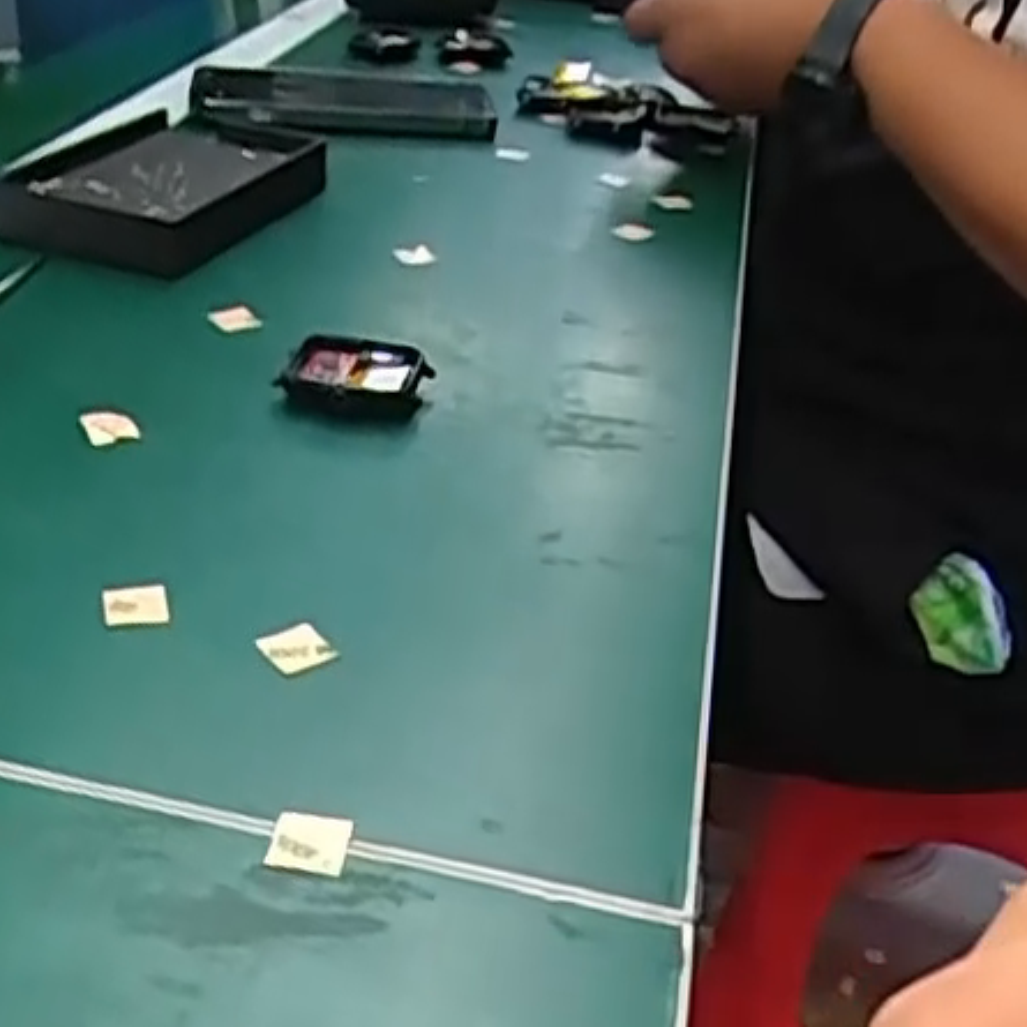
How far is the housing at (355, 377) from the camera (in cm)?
45.7
